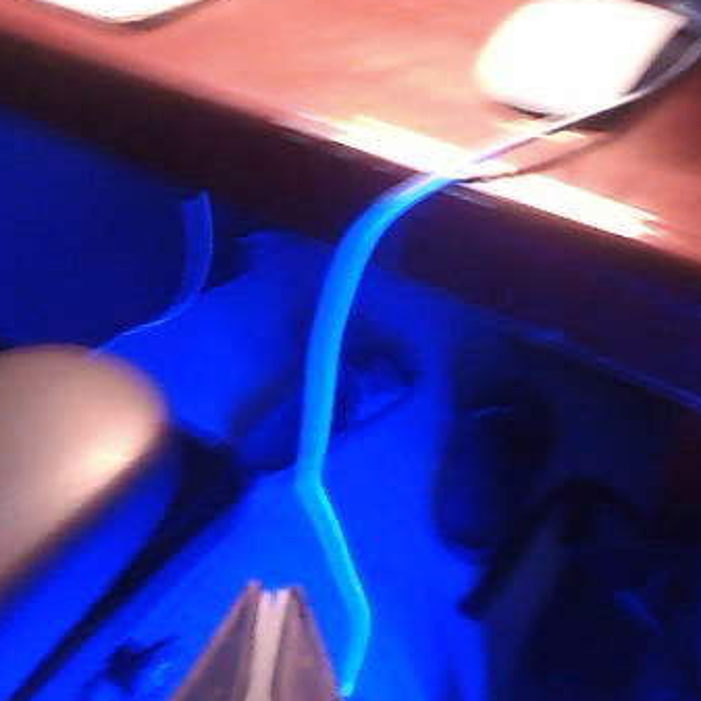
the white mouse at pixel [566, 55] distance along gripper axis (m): 0.352
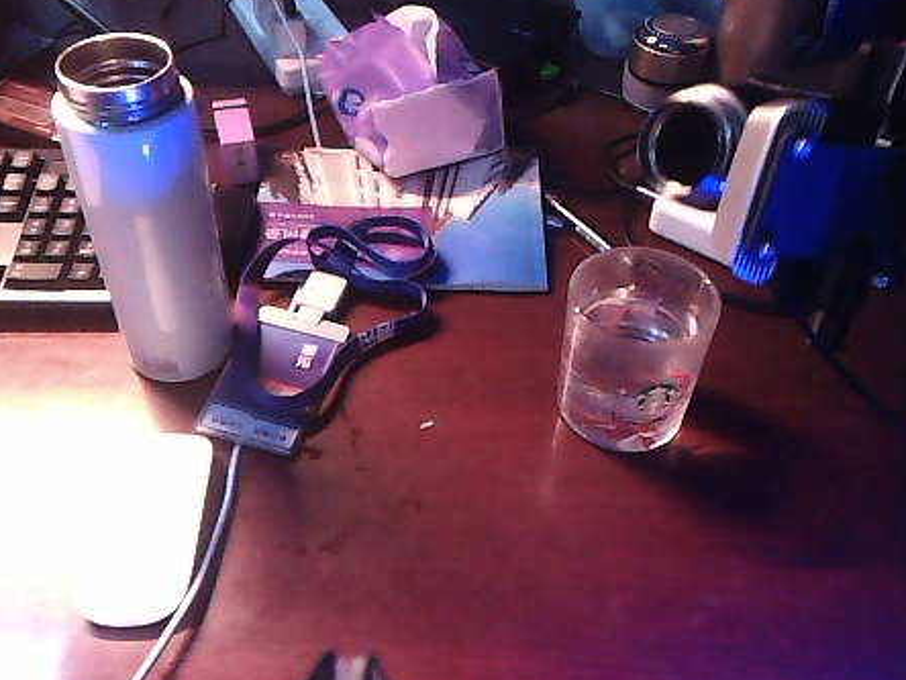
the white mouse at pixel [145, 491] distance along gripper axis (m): 0.318
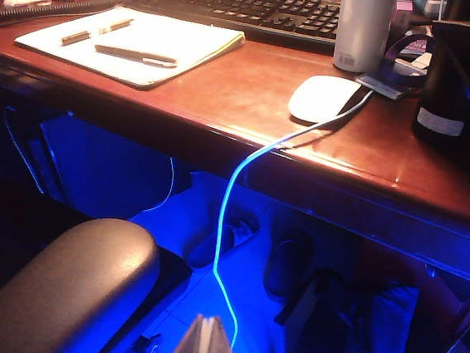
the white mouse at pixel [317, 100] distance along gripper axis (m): 0.346
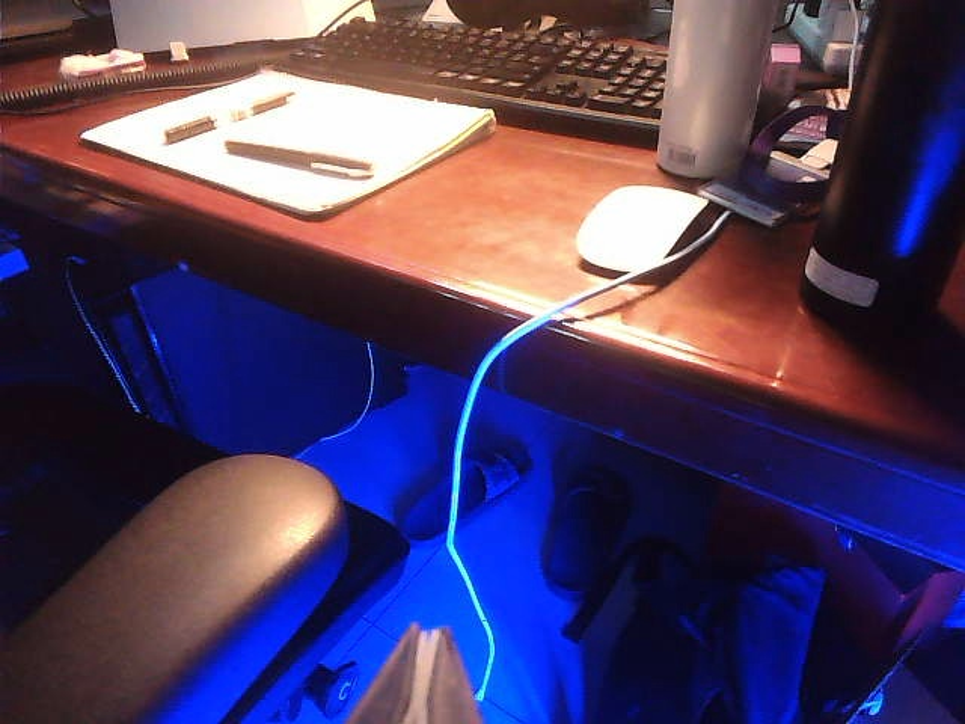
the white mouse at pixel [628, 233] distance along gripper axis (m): 0.344
